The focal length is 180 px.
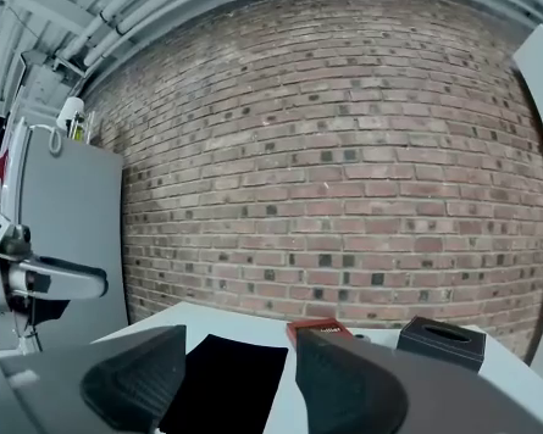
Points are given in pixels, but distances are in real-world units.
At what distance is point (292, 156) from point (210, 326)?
0.66 meters

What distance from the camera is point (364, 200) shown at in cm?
59.0

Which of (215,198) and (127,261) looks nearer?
(215,198)

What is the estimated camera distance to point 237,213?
0.69m

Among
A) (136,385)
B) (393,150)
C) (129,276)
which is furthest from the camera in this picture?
(129,276)

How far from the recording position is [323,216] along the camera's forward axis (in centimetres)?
61.6

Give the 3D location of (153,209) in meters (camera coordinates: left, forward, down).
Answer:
(0.575, 0.790, -0.051)

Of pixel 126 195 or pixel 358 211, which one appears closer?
pixel 358 211

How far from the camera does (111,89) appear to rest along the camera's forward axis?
39.13 inches

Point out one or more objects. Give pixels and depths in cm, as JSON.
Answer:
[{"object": "bag", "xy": [223, 402], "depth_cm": 23.4}]

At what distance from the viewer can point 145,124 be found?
84.3cm

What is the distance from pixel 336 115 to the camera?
62.4cm

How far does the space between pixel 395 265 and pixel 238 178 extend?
24.73 inches

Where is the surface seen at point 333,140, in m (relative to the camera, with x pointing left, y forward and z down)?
(-0.217, 0.623, -0.263)

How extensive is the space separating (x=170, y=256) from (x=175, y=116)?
2.280 feet

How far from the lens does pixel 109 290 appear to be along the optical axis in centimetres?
65.1

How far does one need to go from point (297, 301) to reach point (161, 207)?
2.379 ft

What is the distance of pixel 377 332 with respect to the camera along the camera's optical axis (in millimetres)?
513
